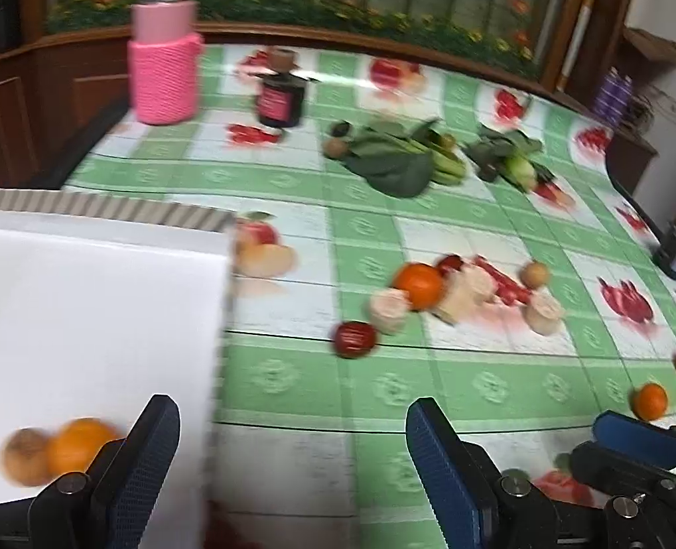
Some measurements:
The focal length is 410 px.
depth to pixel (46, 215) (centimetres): 23.6
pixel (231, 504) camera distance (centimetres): 15.9
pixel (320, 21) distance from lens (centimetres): 113.6
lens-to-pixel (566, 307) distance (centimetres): 32.1
